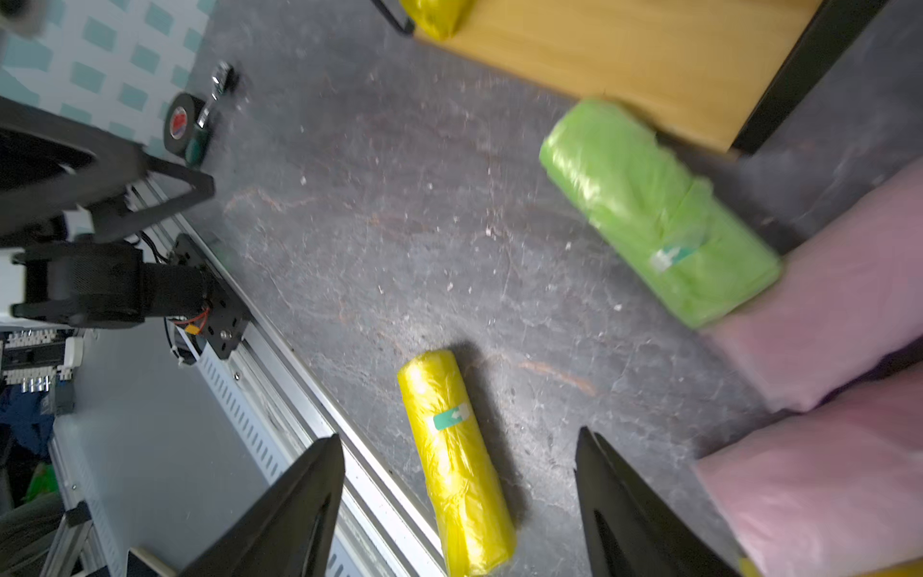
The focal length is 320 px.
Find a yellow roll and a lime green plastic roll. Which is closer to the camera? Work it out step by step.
Yellow roll: pixel (463, 483), depth: about 22.2 cm
Lime green plastic roll: pixel (700, 259), depth: about 17.1 cm
Depths: 17.1 < 22.2
Closer: lime green plastic roll
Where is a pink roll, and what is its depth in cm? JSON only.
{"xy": [770, 333], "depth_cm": 15.7}
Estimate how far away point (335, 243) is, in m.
0.349
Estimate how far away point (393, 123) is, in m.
0.326
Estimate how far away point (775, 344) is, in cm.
15.6
